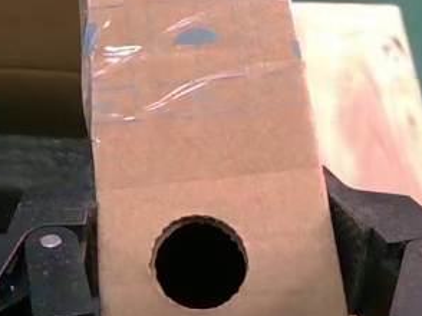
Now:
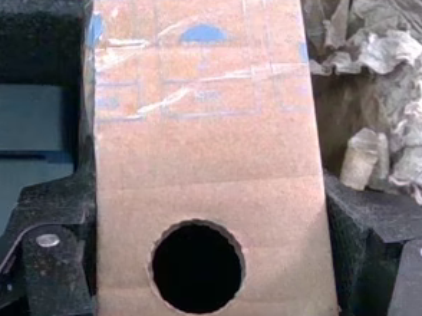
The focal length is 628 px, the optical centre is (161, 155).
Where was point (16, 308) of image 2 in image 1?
on the gripper
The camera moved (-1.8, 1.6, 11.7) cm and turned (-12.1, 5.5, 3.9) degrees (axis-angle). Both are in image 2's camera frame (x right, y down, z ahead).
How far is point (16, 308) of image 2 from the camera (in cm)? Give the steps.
Match in image 1: it moves with the camera, so can't triangulate
Depth by eye ≈ 10.9 cm
